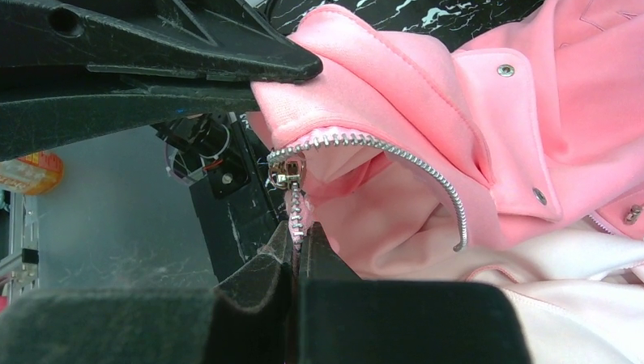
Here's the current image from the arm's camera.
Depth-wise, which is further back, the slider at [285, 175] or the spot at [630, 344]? The farther one is the spot at [630, 344].
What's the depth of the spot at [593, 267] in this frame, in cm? Maybe 33.7 cm.
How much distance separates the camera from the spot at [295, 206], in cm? 12.3 cm, roughly.
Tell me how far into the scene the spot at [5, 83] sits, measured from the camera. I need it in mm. Maybe 117 mm.
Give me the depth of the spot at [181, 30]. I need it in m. Depth: 0.131 m.
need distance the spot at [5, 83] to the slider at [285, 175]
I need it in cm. That's roughly 9.9 cm.
